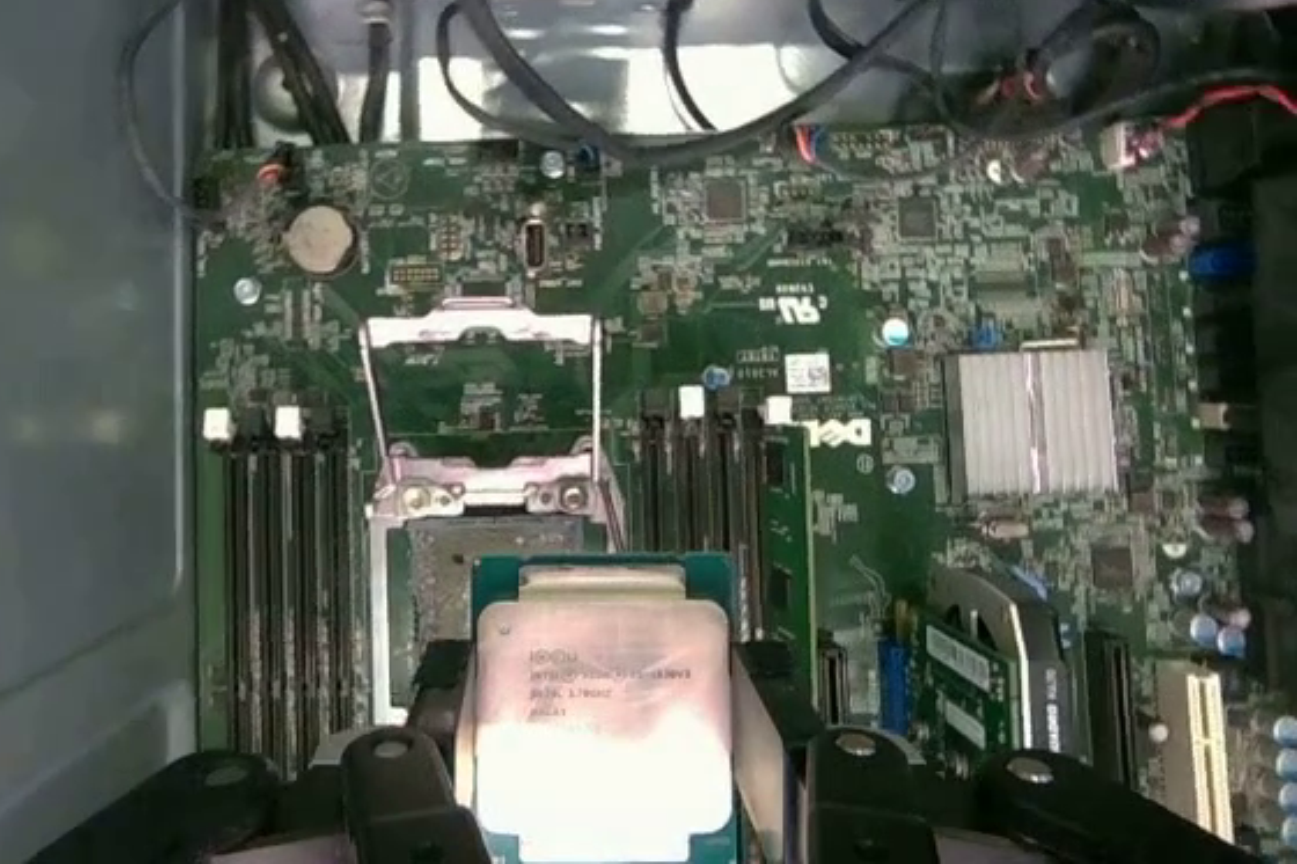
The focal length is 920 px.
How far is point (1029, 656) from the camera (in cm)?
20.1
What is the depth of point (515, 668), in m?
0.154
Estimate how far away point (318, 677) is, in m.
0.270
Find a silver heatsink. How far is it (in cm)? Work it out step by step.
Pixel: (1031, 411)
Endpoints: (950, 429), (1111, 418)
Apparent span = √((1111 − 950)² + (429 − 418)²) = 161 px
Physical span ≈ 4.6 cm
Depth = focal length × physical span ÷ apparent span = 920 × 4.6 ÷ 161 = 26.3 cm
